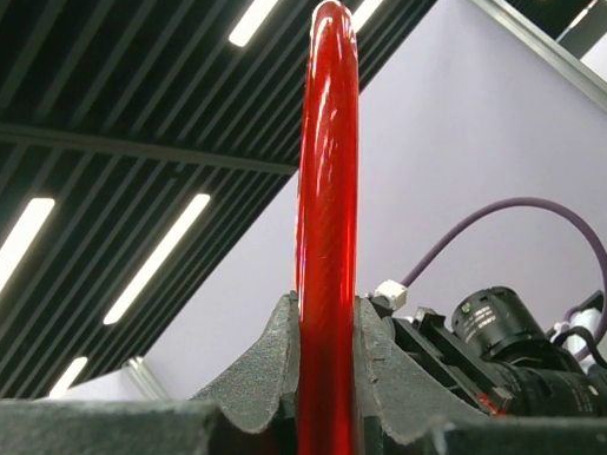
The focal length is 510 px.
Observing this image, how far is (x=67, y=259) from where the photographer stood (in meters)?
2.703

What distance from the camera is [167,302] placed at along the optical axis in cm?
389.5

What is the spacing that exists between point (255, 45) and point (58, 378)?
2.620m

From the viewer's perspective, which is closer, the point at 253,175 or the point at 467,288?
the point at 467,288

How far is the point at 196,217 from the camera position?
327.8cm

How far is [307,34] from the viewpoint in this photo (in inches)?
107.03

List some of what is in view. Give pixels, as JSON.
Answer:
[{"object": "cable", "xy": [327, 171]}]

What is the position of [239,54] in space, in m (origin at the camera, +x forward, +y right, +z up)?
(2.468, -0.297, 0.817)

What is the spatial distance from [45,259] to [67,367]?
130.2 cm

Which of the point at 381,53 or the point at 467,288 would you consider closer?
the point at 467,288

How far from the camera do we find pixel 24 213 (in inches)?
88.86

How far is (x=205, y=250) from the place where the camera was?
371.6 centimetres

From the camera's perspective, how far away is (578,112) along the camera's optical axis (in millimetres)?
755

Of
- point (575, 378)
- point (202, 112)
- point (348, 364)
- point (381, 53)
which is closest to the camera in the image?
point (348, 364)

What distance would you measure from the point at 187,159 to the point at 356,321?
2.649 m

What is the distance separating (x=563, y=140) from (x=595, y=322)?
0.376m

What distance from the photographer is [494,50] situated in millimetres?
811

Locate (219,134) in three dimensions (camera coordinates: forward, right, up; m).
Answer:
(2.814, -0.447, 0.498)
